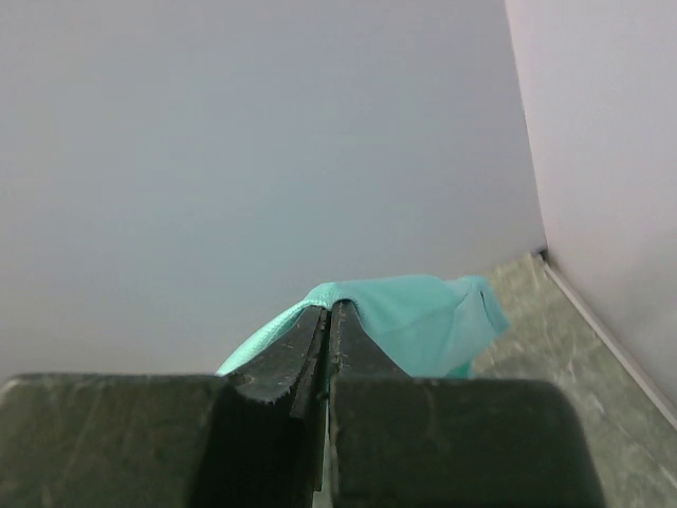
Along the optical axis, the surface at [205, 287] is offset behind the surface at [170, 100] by 20.0 cm.
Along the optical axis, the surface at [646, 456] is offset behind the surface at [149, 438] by 48.3 cm.
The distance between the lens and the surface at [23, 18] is 44.3 cm.
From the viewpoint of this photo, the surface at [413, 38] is 52.5 cm away.
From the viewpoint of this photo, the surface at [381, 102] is 57.1 cm away.
